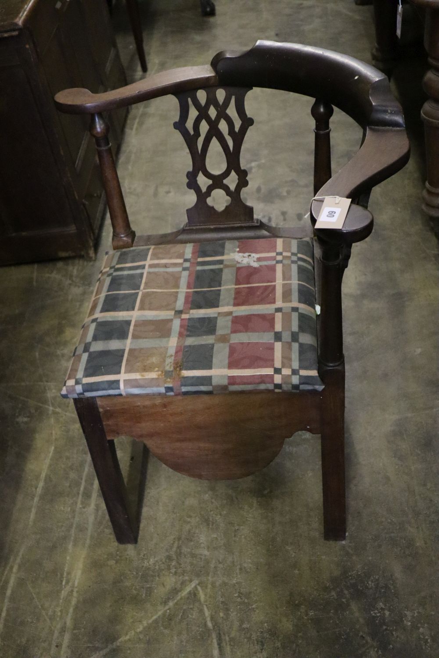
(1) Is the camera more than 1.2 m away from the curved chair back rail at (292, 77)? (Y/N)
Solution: Y
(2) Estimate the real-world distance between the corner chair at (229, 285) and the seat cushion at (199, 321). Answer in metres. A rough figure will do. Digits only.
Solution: 0.1
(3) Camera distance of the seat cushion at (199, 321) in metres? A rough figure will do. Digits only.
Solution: 2.0
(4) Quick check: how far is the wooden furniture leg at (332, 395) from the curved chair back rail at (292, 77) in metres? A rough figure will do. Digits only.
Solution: 0.6
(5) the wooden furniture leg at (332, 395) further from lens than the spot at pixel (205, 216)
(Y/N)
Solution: N
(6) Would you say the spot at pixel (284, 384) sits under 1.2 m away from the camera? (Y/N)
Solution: N
